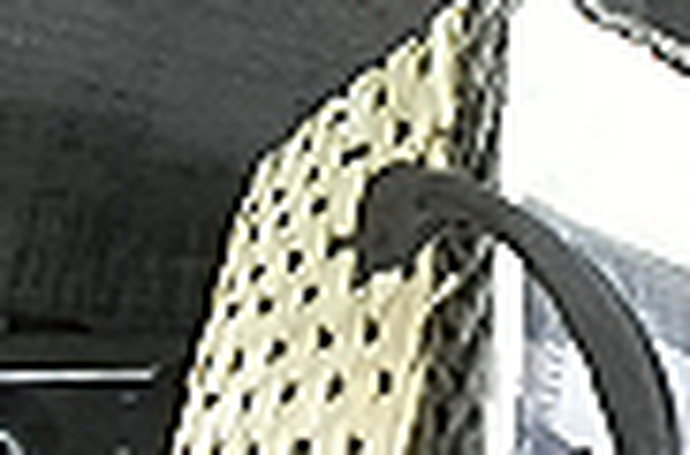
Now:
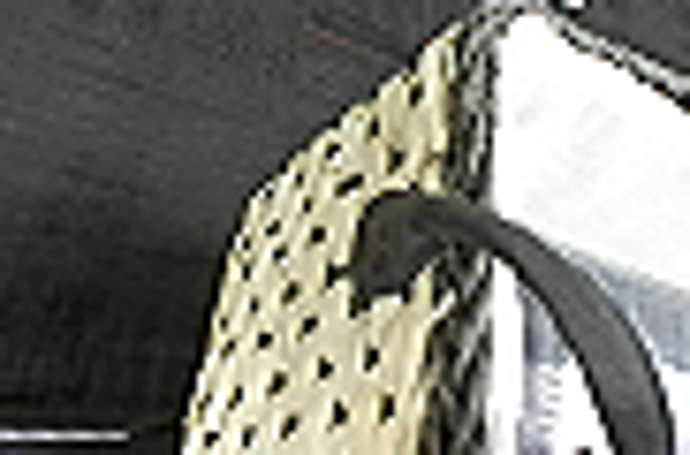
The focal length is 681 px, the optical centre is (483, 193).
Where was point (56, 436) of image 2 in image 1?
[85, 375]
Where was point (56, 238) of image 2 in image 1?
[74, 155]
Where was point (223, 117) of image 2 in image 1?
[239, 20]
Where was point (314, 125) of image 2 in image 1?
[335, 27]
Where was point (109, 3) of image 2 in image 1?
out of view
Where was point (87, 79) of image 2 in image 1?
out of view
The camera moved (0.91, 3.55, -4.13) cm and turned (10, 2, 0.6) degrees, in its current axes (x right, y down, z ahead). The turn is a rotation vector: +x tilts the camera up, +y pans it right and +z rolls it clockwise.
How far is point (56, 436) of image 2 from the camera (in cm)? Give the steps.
Match in image 1: (85, 375)
Lens distortion: small
Corrected for the turn = (85, 375) rotated by (-10, -2, -0.6) degrees = (27, 521)
Parallax in y = 521 - 436 = 85 px
Pixels from centre = 521 - 193 = 328 px
Depth = (focal length × move down - pixels from centre × move ahead) / parallax = (681 × 3.55 - 328 × (-4.13)) / 85 = (2417.55 - (-1354.64)) / 85 = 3772.19 / 85 = 44.4 cm
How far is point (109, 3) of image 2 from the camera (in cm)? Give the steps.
Match in image 1: out of view, so can't triangulate
Estimated depth ≈ 79.5 cm
